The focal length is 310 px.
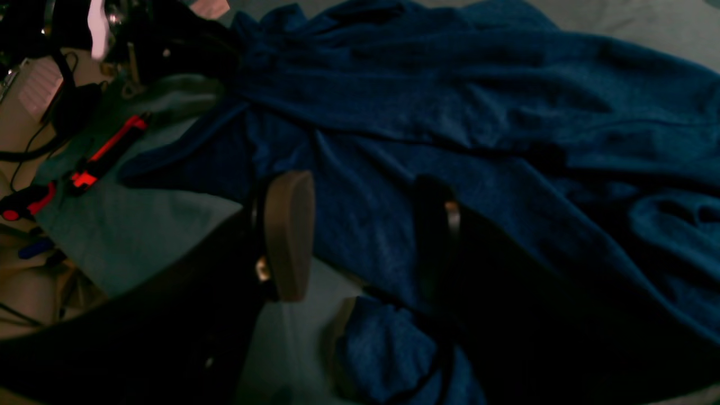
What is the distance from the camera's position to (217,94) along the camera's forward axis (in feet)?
1.302

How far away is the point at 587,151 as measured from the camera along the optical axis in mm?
205

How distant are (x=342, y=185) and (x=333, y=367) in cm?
14.7

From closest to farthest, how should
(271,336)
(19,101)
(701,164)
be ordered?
(701,164), (271,336), (19,101)

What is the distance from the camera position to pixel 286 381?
0.789 ft

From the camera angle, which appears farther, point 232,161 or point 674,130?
point 232,161

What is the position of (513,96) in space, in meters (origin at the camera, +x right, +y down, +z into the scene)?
(0.124, -0.087, 0.250)

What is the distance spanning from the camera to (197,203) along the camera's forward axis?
33.9 cm

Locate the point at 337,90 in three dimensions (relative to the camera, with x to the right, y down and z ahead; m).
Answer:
(-0.024, -0.116, 0.317)

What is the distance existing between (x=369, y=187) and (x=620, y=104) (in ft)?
0.622

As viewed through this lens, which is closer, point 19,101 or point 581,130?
point 581,130

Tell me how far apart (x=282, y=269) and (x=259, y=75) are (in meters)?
0.333

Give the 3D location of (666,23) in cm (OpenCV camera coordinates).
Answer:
(24.3, -14.3, 24.0)

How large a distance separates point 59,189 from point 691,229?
2.139 feet

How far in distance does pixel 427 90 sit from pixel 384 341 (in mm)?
214

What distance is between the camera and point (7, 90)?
567 millimetres

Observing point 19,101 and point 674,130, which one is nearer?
point 674,130

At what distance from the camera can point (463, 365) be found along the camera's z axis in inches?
6.79

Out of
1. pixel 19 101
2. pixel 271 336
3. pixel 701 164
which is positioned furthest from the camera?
pixel 19 101

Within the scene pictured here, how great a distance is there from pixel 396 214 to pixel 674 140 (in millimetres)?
184

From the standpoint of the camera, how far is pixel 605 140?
20.2cm

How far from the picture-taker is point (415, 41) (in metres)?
0.296

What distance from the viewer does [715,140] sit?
0.189 metres
